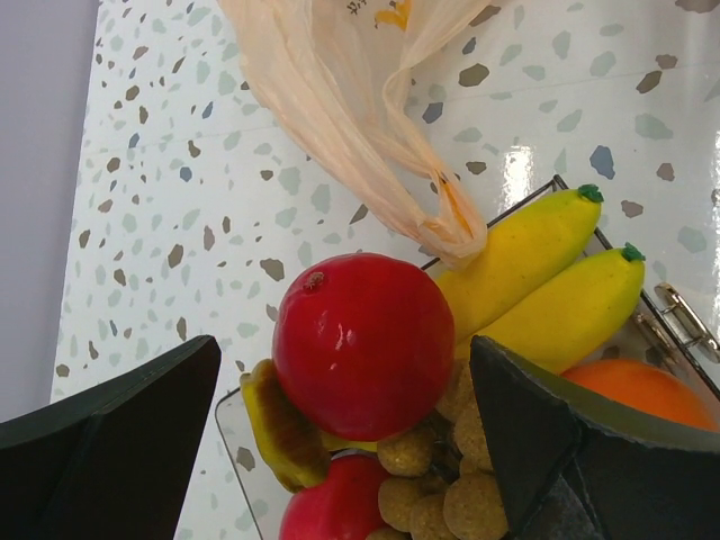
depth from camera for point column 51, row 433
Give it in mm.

Approximately 71mm.

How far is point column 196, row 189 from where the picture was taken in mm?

Approximately 367mm.

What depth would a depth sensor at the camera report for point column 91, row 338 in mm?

402mm or so.

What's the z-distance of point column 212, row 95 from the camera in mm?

About 371mm.

